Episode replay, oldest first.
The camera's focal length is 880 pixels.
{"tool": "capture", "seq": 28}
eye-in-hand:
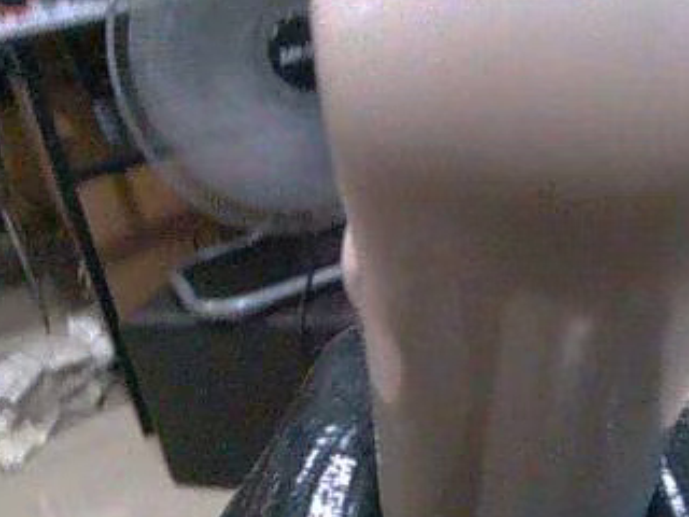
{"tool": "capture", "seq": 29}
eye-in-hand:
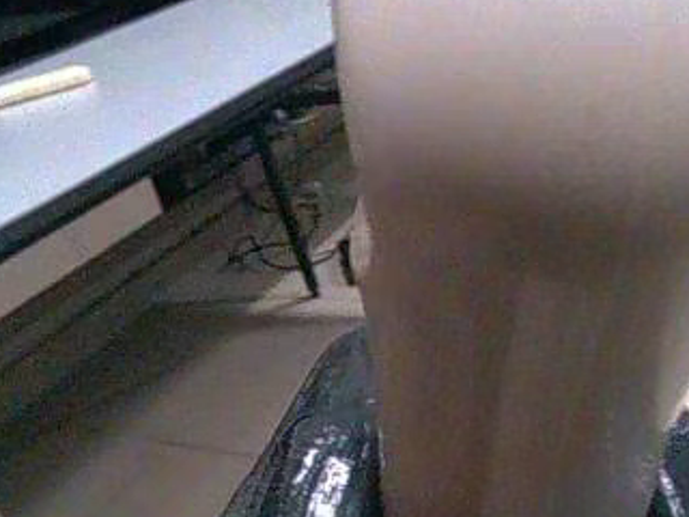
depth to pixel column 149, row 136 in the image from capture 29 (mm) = 737
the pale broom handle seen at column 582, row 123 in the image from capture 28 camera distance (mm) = 54
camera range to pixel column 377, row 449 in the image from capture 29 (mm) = 65
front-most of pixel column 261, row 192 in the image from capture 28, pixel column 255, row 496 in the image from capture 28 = pixel column 255, row 496 in the image from capture 28
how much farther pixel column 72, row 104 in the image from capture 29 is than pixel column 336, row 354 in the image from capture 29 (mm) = 869
